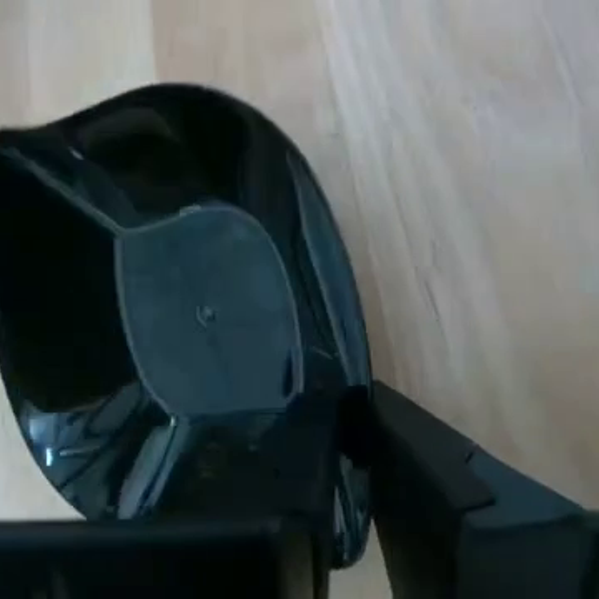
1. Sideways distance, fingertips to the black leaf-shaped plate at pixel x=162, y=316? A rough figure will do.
About 4 centimetres left.
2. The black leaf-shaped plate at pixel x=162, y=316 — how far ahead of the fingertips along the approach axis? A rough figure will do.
2 centimetres or so.
